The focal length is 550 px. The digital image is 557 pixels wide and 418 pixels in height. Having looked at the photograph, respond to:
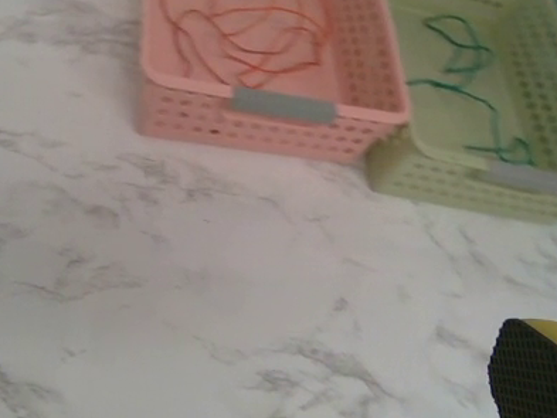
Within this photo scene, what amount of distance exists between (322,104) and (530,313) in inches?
10.14

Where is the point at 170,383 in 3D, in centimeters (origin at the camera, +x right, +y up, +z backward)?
(-6.9, -11.1, -35.5)

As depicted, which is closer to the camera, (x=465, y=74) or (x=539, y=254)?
(x=539, y=254)

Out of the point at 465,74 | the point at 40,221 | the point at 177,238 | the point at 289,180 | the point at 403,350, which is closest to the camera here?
the point at 40,221

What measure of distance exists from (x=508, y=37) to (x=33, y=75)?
1.701ft

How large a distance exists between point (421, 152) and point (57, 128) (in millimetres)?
280

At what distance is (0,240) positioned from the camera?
0.355 m

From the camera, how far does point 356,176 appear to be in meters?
0.498

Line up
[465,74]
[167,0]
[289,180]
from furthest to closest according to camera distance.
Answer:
[465,74], [167,0], [289,180]

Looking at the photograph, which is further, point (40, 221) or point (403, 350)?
point (403, 350)

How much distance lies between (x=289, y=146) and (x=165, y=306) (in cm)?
16.9

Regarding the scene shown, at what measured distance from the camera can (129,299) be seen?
37.0 centimetres

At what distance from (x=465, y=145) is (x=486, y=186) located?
10.0 centimetres

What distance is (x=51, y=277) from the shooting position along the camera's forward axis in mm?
357

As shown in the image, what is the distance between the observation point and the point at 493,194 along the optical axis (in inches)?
19.40

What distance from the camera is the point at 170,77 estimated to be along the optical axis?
1.206 feet

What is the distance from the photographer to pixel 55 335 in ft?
1.119

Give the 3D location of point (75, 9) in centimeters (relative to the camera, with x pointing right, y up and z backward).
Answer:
(-18.4, 18.1, -47.5)

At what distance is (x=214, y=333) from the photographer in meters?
0.381

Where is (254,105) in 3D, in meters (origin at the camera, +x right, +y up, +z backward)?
(-0.017, 0.073, -0.388)

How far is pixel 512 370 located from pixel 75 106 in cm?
40.1

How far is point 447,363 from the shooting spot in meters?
0.440

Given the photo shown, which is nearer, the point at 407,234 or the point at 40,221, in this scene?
the point at 40,221
